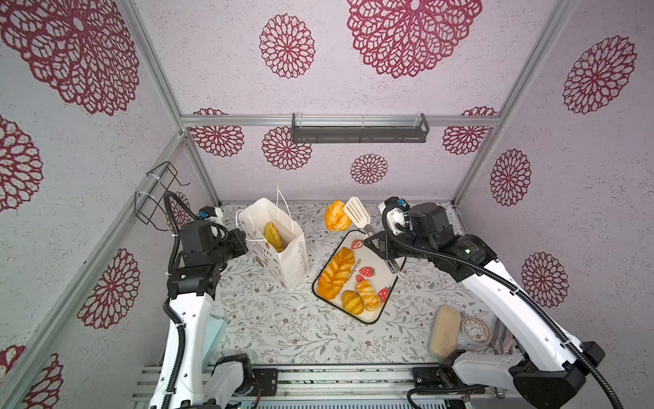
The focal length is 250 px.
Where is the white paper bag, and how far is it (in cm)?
(269, 230), 96.3 cm
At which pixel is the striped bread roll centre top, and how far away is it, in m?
(273, 237), 0.955 m
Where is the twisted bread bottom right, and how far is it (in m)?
(371, 301), 0.882 m
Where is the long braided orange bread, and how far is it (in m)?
(334, 277), 0.955 m
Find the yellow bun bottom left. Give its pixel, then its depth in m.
(352, 302), 0.872 m
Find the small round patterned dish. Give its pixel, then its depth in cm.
(478, 337), 84.6 cm
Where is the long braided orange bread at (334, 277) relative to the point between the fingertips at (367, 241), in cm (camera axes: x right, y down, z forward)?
-8.0, 15.0, 26.5
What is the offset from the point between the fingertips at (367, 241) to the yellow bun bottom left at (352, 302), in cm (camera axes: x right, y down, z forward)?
-2.0, 22.1, 18.3
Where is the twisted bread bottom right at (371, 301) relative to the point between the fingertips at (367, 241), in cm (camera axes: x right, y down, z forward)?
4.7, 21.9, 19.2
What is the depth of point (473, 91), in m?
0.89
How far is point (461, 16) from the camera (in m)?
0.73
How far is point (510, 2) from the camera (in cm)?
70.6
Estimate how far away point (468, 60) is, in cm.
81.5
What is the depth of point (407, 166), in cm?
113.6
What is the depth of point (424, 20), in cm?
73.3
